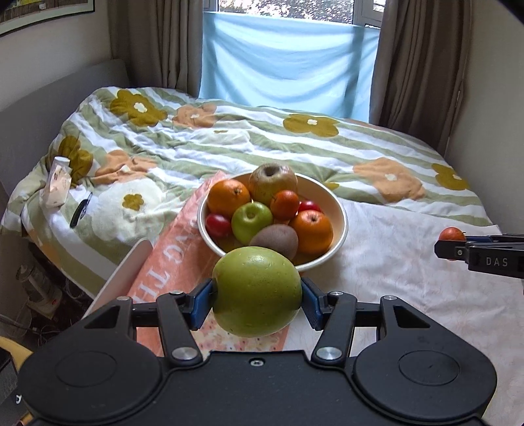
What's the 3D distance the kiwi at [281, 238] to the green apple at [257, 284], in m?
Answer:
0.142
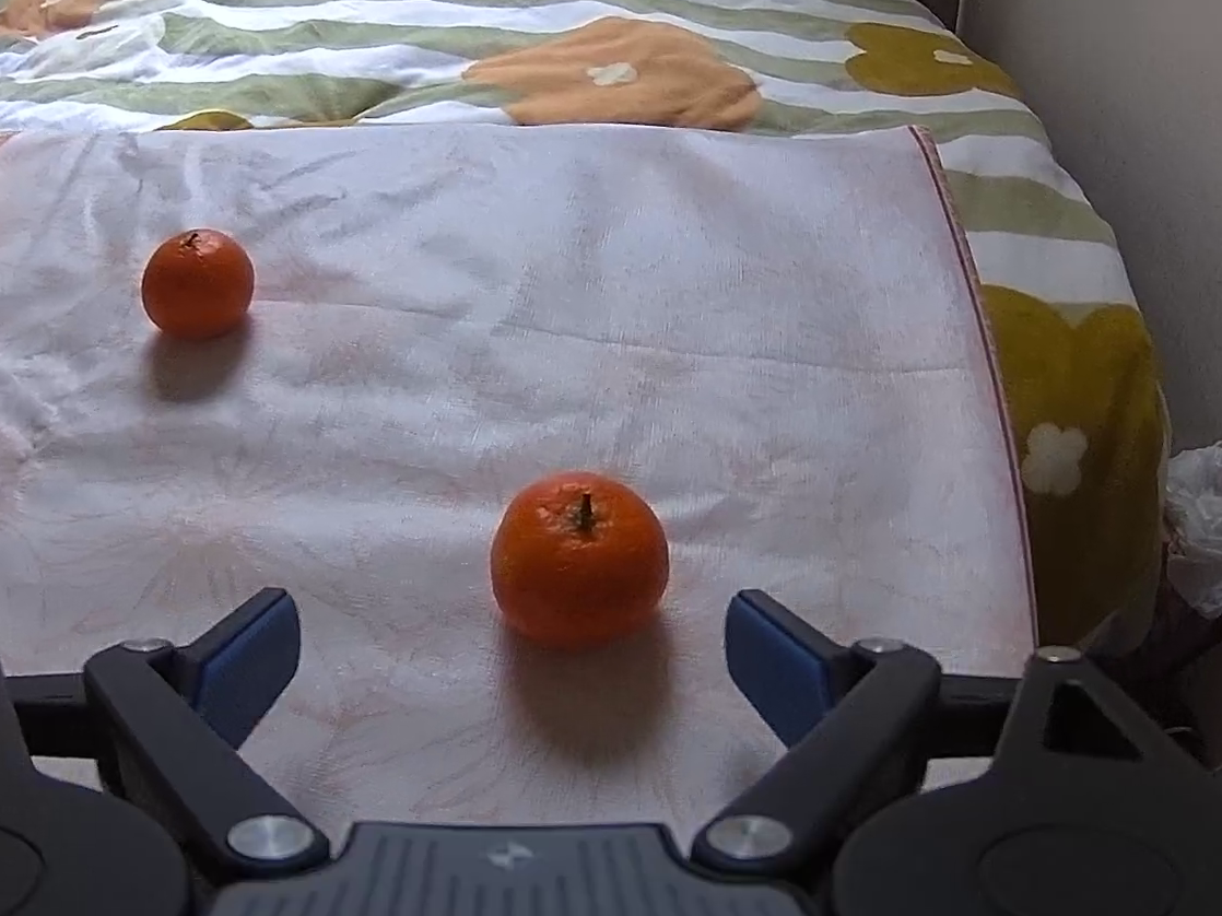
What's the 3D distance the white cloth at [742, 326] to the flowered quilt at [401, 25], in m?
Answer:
0.769
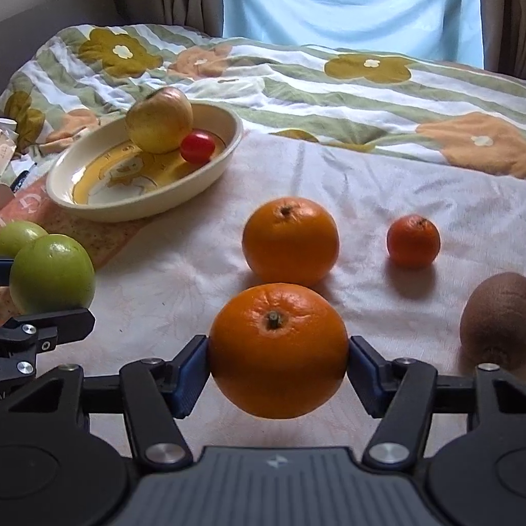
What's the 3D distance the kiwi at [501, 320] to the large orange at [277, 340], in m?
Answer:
0.131
